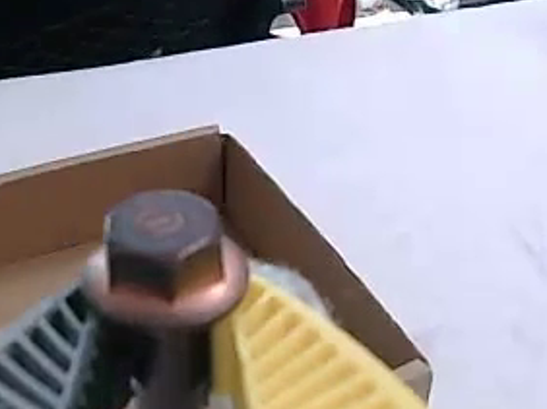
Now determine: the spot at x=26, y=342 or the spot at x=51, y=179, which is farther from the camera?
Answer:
The spot at x=51, y=179, by depth.
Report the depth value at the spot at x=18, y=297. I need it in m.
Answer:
Somewhere near 0.345 metres.
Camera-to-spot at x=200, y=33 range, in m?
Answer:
Approximately 0.853 metres.
